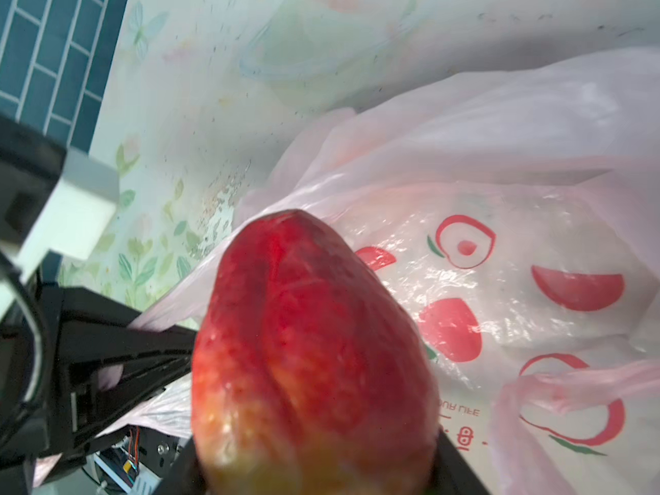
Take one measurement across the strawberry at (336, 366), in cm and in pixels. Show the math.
True size ≈ 5.4 cm
Edges: (192, 366), (429, 366)
Size in the image = 429 - 192 = 237 px
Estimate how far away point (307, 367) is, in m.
0.07
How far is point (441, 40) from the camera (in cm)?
36.2
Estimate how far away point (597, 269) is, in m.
0.27
